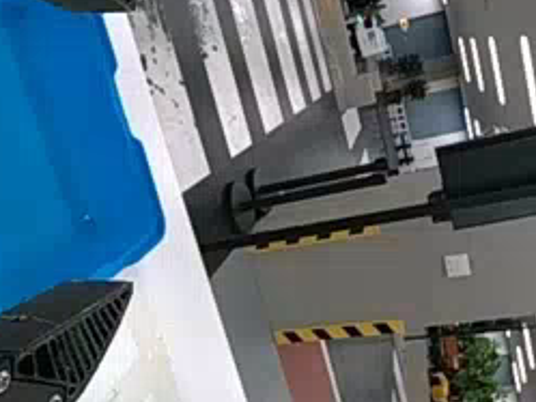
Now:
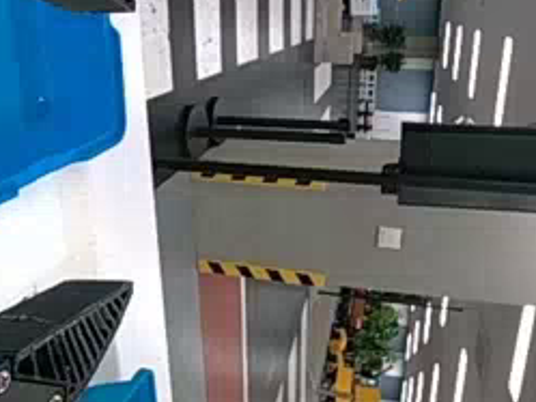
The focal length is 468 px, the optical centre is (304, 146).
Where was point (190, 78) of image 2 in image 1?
[224, 158]
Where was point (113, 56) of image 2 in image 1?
[139, 161]
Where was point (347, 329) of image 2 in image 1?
[445, 372]
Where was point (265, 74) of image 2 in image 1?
[295, 134]
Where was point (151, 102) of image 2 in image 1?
[192, 189]
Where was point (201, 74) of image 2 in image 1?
[233, 151]
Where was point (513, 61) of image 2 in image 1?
[534, 58]
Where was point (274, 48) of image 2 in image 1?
[297, 108]
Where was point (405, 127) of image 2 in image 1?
[439, 152]
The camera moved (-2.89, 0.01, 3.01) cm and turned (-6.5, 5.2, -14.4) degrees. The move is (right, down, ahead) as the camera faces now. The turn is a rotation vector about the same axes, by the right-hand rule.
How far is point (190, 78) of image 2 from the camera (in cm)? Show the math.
Same point in image 1: (224, 158)
Lens distortion: small
Corrected for the turn = (224, 158) rotated by (6.5, -5.2, 14.4) degrees = (186, 79)
Disparity in x = 186 − 190 = -4 px, too small to triangulate
Estimated depth ≈ 265.1 cm
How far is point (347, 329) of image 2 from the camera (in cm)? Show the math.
Same point in image 1: (445, 372)
Lens distortion: small
Corrected for the turn = (445, 372) rotated by (6.5, -5.2, 14.4) degrees = (345, 327)
Disparity in x = 345 − 347 = -2 px, too small to triangulate
Estimated depth ≈ 1135.4 cm
